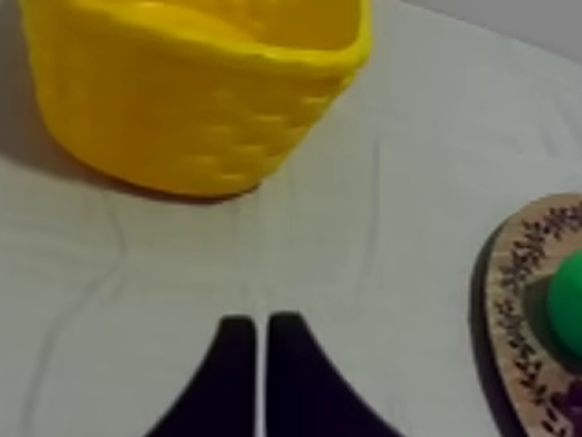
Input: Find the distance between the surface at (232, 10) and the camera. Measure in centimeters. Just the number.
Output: 54.1
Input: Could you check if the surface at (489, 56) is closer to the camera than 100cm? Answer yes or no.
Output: yes
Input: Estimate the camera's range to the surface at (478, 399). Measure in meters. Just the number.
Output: 0.367
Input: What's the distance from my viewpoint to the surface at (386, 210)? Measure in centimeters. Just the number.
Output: 46.8
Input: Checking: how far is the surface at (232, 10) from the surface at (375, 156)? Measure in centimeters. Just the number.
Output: 16.3
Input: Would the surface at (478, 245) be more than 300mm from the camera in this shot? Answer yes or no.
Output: yes
